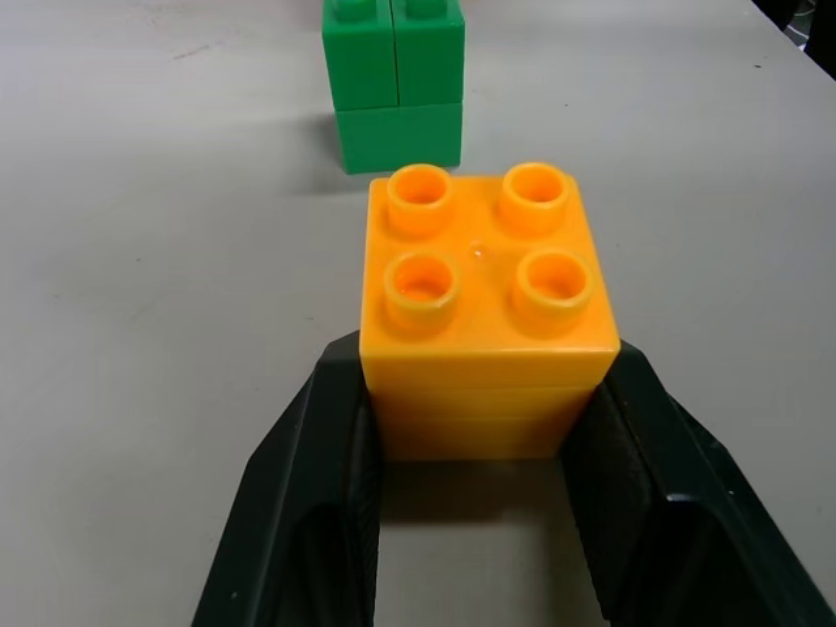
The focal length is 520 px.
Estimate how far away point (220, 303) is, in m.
0.112
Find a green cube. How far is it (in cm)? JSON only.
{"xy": [358, 33], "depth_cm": 11.2}
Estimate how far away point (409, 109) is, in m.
0.127
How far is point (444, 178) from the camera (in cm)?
7.7
